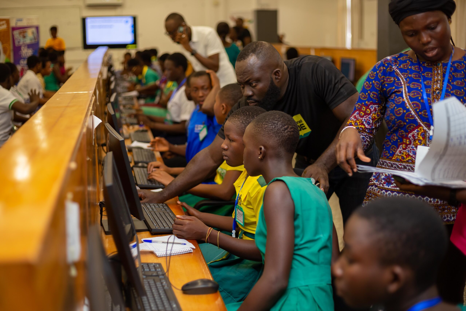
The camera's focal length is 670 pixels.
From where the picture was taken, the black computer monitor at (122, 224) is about 1.7 m away.
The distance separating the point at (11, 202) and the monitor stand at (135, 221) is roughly 1.3 m.
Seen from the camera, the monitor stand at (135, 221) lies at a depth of 2.5 m.
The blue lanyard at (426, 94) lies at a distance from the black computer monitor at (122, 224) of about 1.0 m.
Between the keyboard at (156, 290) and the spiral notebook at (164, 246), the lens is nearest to the keyboard.
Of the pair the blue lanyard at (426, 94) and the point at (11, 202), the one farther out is the blue lanyard at (426, 94).
